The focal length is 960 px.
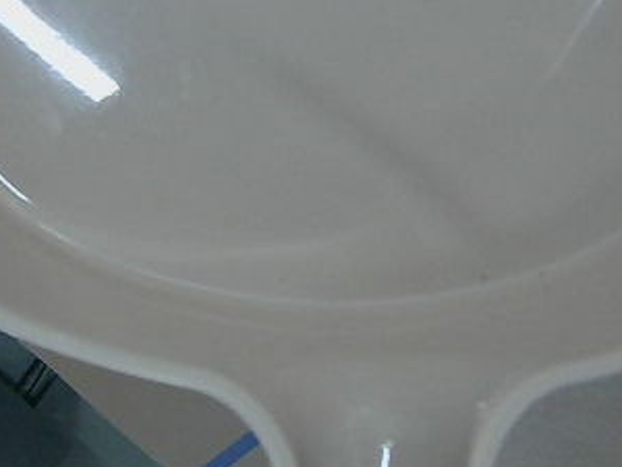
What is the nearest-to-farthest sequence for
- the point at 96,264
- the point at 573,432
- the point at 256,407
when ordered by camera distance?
the point at 256,407 < the point at 96,264 < the point at 573,432

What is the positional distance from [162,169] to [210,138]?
12 millimetres

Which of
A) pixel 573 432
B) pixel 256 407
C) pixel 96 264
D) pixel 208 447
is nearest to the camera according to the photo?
pixel 256 407

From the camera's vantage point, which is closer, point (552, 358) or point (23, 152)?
point (552, 358)

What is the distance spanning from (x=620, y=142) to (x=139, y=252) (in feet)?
0.343

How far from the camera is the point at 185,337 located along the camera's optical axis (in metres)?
0.164

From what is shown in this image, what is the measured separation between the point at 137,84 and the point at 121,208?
0.028 meters

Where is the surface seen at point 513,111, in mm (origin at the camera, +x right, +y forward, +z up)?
(44, 209, 27)

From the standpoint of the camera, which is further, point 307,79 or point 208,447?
point 208,447

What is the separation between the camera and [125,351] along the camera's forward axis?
14.6cm

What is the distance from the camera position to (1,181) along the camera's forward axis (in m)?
0.199

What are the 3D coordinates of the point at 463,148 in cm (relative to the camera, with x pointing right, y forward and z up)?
(3.3, 20.7, 1.8)

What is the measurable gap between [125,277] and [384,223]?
0.178ft

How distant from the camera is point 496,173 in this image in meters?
0.206

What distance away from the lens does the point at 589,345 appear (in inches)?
6.21

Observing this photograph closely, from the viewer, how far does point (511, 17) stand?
21.2cm

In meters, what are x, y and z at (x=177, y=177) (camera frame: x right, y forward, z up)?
(-0.028, 0.202, 0.012)

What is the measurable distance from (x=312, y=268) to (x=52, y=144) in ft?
0.199

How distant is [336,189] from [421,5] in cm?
4.6

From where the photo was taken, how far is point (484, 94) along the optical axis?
0.686 feet

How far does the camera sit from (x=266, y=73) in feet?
0.680

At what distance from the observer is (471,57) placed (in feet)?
0.689

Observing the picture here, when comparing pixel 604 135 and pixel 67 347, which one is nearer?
pixel 67 347
